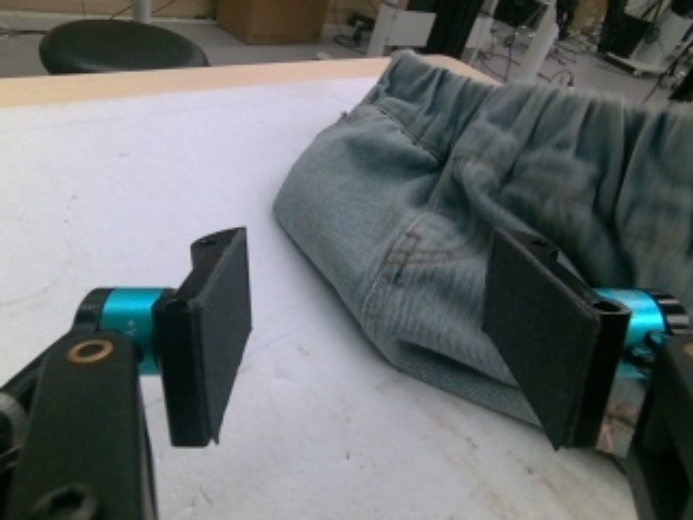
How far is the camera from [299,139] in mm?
314

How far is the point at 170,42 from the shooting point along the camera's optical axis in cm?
95.3

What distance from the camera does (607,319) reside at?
74mm

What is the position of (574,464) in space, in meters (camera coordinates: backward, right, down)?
(-0.180, 0.086, 0.077)

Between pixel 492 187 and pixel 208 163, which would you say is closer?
pixel 492 187

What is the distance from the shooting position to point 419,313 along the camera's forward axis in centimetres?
18.1

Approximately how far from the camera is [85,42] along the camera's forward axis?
857 mm

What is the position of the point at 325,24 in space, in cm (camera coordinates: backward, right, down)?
(-276.7, -12.5, -139.7)

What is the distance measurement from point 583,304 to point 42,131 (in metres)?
0.268

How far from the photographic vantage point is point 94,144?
0.244 metres

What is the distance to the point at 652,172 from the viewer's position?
0.180 meters

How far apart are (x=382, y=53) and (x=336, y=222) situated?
2.131m

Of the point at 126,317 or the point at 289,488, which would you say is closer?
the point at 126,317

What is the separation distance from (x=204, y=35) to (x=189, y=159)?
7.528 feet

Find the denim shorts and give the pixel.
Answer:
(475, 204)

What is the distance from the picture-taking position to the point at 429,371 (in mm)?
187

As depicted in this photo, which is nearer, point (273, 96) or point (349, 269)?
point (349, 269)

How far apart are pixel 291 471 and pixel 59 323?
9.5 cm
